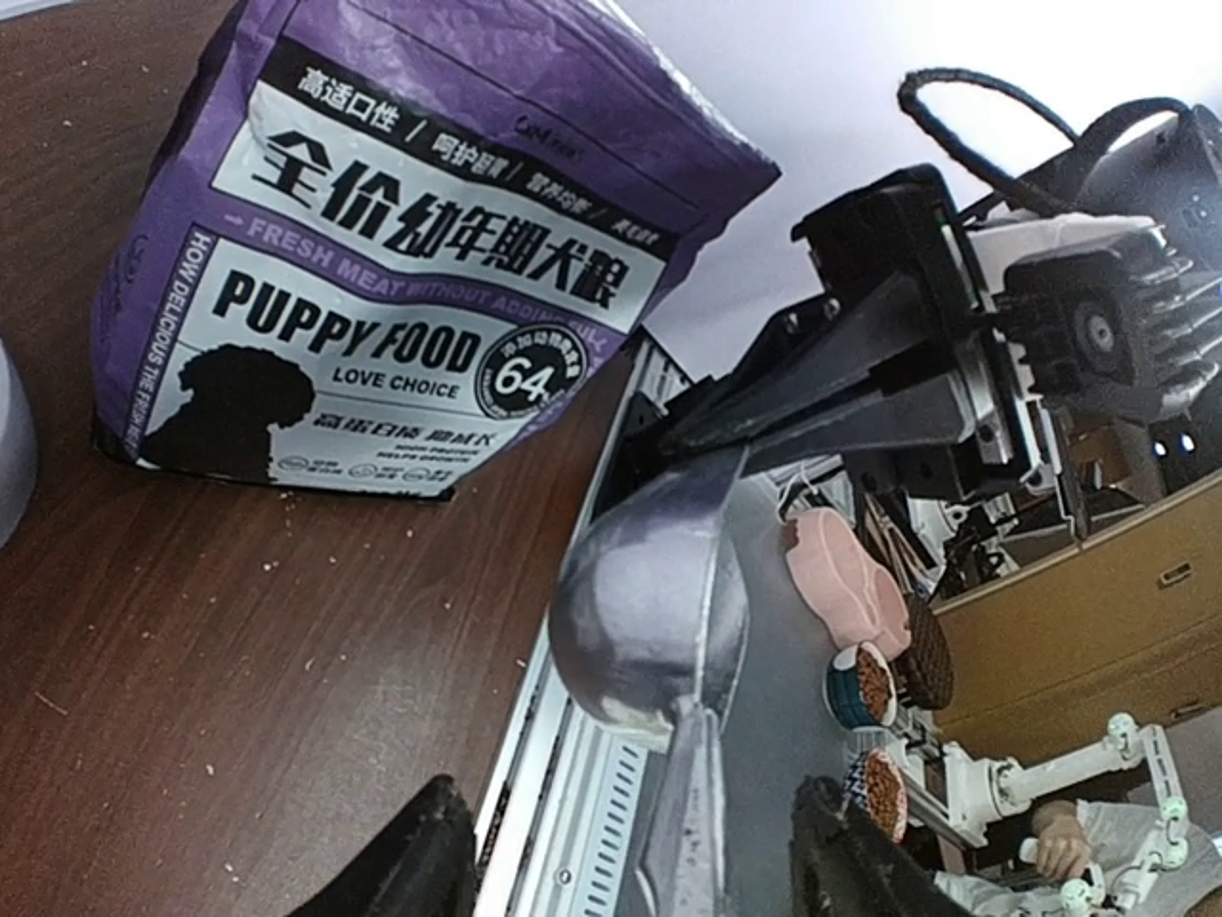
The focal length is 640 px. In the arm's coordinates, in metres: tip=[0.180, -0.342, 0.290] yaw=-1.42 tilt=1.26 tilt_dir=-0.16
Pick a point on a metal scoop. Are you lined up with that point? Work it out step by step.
Metal scoop: at (646, 629)
Where the gripper would land if lowered vertically: (634, 811)
Offset right in the picture ≈ -0.001 m
Offset up in the picture ≈ 0.032 m
Picture right, in the arm's axes = (cos(yaw), sin(yaw)) = (cos(-1.42), sin(-1.42)) = (0.150, -0.989)
Picture up, in the arm's axes = (-sin(yaw), cos(yaw)) = (0.989, 0.150)
Move = offset right × picture right + offset up × picture up = -0.001 × (0.150, -0.989) + 0.032 × (0.989, 0.150) = (0.031, 0.006) m
Target = tip + move = (0.180, -0.342) + (0.031, 0.006) = (0.211, -0.336) m
Distance to move = √(0.031² + 0.006²) = 0.032 m
Lined up (within 0.02 m)? 0.032 ≥ 0.02, so no
